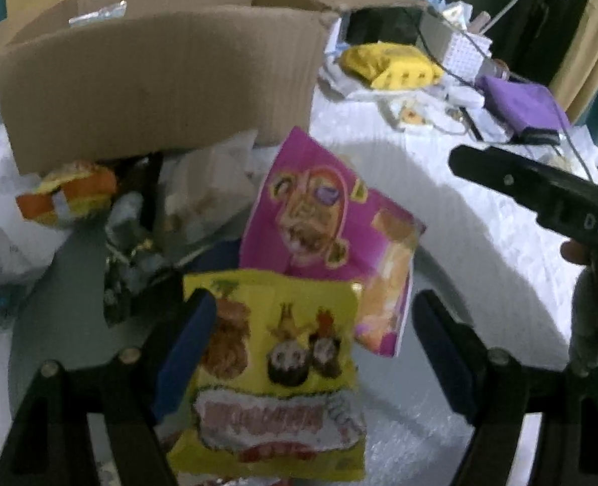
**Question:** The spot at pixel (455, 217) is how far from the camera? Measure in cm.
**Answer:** ~25.1 cm

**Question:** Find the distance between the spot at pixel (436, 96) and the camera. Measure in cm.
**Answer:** ~39.6 cm

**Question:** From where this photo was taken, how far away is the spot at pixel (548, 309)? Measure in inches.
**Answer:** ~8.0 in

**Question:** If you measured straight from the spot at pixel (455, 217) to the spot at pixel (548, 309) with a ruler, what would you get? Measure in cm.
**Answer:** ~12.8 cm

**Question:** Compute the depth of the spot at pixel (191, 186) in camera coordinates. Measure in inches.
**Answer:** ~7.0 in

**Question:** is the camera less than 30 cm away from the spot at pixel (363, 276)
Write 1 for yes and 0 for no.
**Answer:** 1

